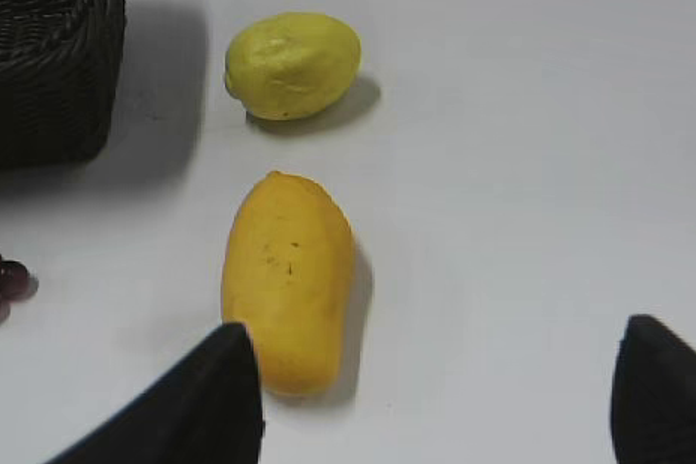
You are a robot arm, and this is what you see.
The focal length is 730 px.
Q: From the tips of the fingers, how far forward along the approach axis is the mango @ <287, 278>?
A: Approx. 200 millimetres.
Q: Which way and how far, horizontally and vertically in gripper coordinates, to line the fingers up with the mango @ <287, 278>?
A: Left 67 millimetres, then down 88 millimetres.
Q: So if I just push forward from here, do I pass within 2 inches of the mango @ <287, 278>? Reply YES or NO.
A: NO
